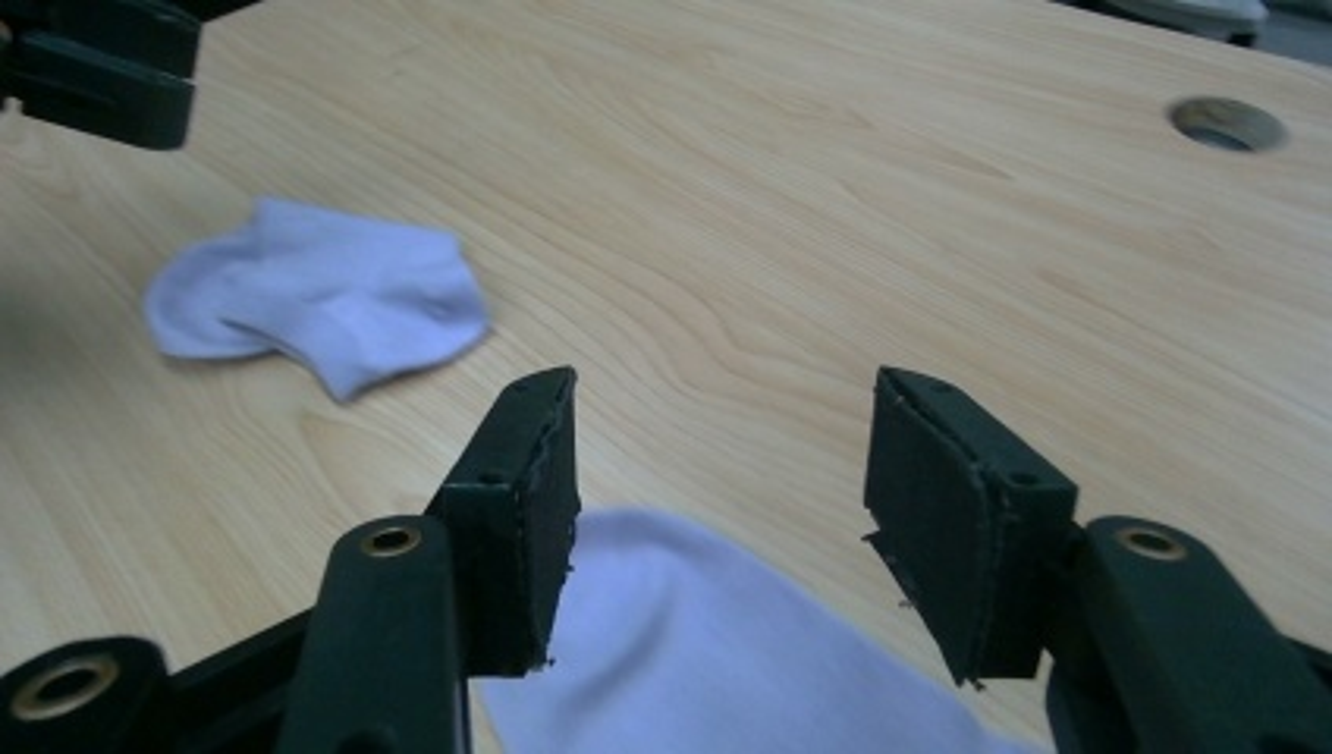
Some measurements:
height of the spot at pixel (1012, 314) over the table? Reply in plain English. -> It's 0.0 in up.
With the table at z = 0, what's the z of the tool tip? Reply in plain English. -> I'd estimate 3.9 in.
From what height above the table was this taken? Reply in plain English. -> It's 7.5 in up.
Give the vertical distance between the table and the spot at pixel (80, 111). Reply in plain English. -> Its height is 3.5 in.
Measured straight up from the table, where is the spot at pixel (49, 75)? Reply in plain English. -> It's 3.9 in up.
